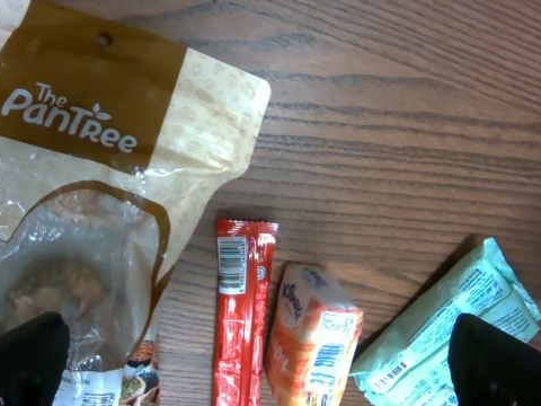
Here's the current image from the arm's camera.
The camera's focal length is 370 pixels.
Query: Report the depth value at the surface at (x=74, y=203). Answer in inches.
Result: about 6.2 in
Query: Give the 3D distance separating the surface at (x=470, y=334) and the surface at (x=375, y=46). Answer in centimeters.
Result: about 16.8 cm
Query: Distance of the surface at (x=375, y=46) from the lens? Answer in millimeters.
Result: about 204 mm
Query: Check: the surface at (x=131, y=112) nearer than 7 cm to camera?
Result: no
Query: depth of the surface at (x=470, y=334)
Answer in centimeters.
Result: about 8.3 cm
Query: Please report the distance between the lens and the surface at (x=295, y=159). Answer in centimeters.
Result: about 20.6 cm
